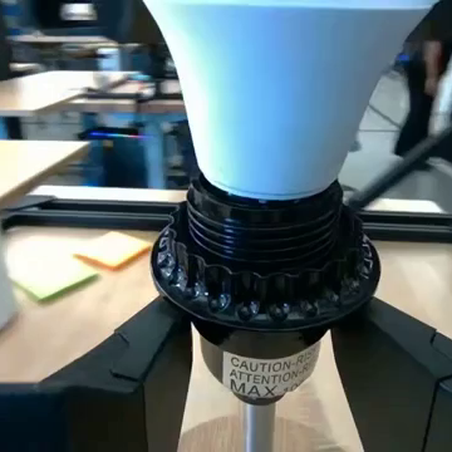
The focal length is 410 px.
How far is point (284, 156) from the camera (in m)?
0.073
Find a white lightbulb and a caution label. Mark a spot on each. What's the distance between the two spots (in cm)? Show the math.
White lightbulb: pixel (283, 60), depth ≈ 6.1 cm
Caution label: pixel (260, 378), depth ≈ 9.6 cm
Difference in the image plane ≈ 6.1 cm
Depth difference = 9.6 - 6.1 = 3.5 cm
Straight-line distance = sqrt(difference in the image plane^2 + depth difference^2) = sqrt(6.1^2 + 3.5^2) = 7.0 cm
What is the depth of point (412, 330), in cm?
7.5
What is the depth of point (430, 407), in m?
0.062
